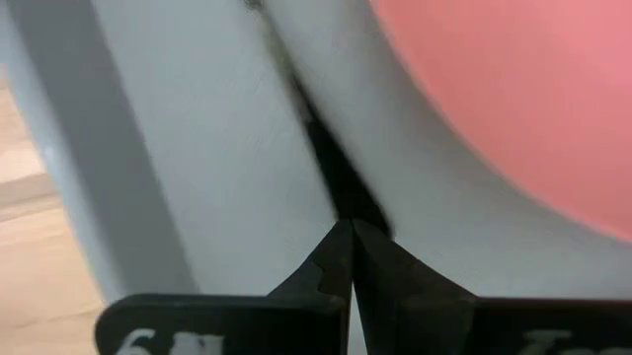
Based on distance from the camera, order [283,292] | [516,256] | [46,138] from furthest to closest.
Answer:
1. [516,256]
2. [46,138]
3. [283,292]

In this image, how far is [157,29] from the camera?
111mm

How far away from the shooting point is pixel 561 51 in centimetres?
10.2

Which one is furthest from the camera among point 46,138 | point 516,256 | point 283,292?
point 516,256

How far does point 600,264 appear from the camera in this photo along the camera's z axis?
0.394 ft

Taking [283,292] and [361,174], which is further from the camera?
[361,174]

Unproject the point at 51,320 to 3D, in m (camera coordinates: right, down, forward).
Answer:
(-0.116, 0.061, 0.138)

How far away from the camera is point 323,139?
115mm

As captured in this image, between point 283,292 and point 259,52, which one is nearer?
point 283,292

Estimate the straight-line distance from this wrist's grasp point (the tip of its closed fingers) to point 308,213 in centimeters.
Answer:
2.0

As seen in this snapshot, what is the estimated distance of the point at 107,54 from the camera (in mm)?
112

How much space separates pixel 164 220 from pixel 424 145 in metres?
0.100

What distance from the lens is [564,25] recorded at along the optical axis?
0.101 m

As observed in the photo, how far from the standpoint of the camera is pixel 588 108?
104 mm

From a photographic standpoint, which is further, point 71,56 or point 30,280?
point 30,280

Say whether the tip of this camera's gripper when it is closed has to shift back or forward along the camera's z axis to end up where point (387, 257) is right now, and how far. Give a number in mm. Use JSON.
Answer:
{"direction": "back", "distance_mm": 34}

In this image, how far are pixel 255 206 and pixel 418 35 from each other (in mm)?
82

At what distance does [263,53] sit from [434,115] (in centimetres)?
6.3

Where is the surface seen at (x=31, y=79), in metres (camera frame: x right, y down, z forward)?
(-0.088, -0.031, 0.097)

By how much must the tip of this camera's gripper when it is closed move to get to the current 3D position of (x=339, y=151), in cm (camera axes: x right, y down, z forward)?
(-0.3, -3.0, 0.6)

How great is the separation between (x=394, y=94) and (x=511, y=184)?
0.177 ft

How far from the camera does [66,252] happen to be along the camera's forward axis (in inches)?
5.16

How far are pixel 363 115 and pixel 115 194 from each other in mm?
91

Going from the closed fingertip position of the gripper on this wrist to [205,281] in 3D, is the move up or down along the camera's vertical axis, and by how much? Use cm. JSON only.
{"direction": "down", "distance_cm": 2.2}

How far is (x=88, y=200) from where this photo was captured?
0.104 m

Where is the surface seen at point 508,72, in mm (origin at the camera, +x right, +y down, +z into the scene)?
(61, -35, 103)

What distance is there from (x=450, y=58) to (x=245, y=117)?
0.072 metres
